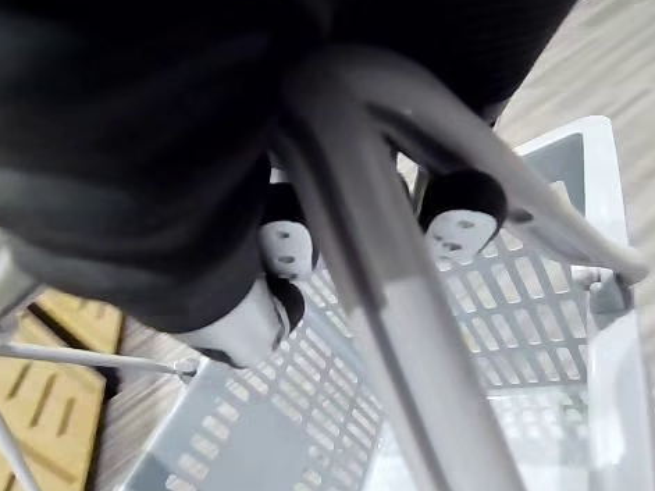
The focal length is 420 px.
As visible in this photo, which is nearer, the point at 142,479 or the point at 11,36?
the point at 11,36

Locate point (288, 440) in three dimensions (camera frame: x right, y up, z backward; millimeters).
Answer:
(-29, -147, -303)

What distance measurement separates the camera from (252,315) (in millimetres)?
86

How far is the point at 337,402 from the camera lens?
0.35 metres

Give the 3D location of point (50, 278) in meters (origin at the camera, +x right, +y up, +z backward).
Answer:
(-0.044, -0.005, -0.064)

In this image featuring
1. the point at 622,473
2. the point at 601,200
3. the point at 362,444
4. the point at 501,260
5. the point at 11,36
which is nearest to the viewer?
the point at 11,36

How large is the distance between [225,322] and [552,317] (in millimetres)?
267

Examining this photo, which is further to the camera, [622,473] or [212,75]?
[622,473]

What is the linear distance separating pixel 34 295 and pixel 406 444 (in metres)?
0.12

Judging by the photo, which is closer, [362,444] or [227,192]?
[227,192]

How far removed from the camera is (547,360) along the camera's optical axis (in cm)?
31.1

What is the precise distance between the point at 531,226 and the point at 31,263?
0.319 ft

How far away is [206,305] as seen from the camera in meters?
0.07

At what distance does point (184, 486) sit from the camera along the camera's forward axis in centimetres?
23.8

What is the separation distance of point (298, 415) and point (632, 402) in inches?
9.19

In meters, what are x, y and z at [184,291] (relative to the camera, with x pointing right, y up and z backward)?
(-0.024, -0.008, -0.068)

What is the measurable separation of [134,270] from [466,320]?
291 mm

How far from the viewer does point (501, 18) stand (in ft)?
0.23

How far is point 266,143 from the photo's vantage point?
64 mm

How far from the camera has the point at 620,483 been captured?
11.7 cm

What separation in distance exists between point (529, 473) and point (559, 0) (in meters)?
0.31

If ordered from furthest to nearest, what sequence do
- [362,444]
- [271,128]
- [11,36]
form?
[362,444] > [271,128] > [11,36]

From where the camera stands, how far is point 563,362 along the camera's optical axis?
12.01 inches
